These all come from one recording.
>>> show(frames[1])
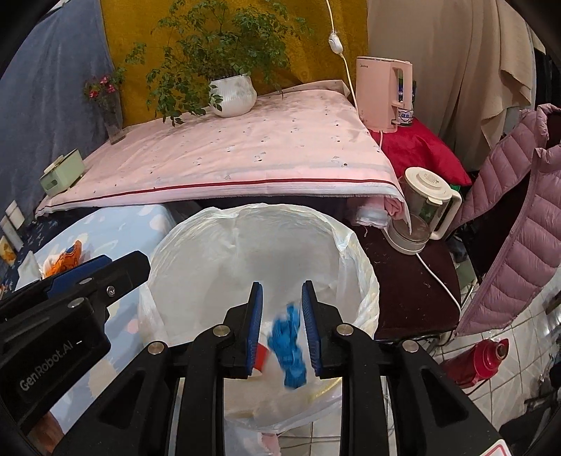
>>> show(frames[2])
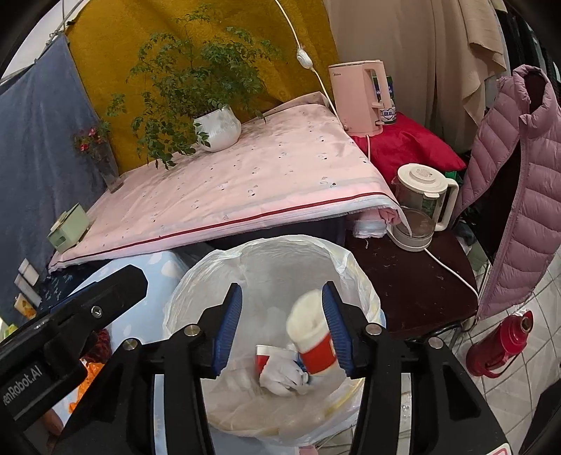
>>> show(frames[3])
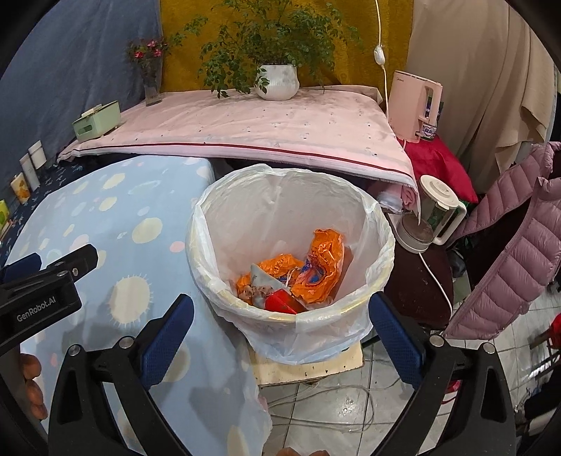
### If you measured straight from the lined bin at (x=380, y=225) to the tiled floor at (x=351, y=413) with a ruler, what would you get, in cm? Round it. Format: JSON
{"answer_cm": 82}

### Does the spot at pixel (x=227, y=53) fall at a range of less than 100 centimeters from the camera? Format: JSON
{"answer": true}

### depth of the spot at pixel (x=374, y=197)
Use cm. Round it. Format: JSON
{"answer_cm": 39}

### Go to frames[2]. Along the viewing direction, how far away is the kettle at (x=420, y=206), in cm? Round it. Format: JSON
{"answer_cm": 49}

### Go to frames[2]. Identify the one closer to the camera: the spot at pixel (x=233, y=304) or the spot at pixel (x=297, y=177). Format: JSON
{"answer": "spot at pixel (x=233, y=304)"}

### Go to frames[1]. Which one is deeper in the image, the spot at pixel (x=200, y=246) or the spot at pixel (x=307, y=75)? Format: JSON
{"answer": "spot at pixel (x=307, y=75)"}

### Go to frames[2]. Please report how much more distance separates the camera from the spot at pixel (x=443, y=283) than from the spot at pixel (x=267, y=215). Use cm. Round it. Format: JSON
{"answer_cm": 11}

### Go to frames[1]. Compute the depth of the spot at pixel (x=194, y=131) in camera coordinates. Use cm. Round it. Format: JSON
{"answer_cm": 56}

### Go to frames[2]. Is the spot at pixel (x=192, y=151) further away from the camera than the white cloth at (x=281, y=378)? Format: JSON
{"answer": true}

